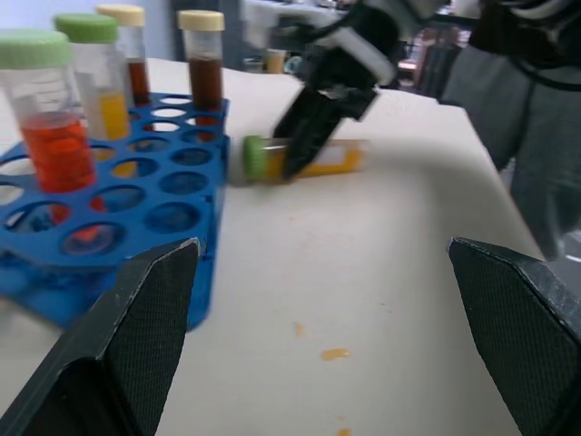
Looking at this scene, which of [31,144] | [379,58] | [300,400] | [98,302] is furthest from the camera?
[379,58]

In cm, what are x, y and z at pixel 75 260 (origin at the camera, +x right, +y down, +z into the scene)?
(-9.5, 1.9, 15.7)

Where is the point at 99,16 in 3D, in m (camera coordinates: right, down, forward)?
(-0.123, -0.130, 0.227)

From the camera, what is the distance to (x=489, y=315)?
3.18 inches

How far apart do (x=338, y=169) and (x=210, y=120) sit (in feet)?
0.401

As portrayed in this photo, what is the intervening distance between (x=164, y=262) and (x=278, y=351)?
111 millimetres

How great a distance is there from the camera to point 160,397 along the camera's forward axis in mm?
72

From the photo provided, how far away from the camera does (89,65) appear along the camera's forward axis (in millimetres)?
226

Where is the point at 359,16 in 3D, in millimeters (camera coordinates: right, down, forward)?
(47, -141, 248)

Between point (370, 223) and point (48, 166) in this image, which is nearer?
point (48, 166)

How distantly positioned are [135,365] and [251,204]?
0.722ft

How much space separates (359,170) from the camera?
0.343 meters

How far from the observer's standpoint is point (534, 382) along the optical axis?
65 mm

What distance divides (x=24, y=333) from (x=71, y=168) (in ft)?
0.284

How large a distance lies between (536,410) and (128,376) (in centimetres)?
7.3

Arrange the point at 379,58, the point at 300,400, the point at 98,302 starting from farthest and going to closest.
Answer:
the point at 379,58, the point at 300,400, the point at 98,302

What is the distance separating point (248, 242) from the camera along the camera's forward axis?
0.241 m

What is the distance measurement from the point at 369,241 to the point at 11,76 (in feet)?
0.718

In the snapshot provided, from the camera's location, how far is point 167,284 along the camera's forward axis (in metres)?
0.079

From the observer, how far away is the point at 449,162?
38.2 cm

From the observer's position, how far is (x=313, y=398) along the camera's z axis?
155 millimetres

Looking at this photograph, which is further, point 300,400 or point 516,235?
point 516,235

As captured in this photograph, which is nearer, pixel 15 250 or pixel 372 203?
pixel 15 250
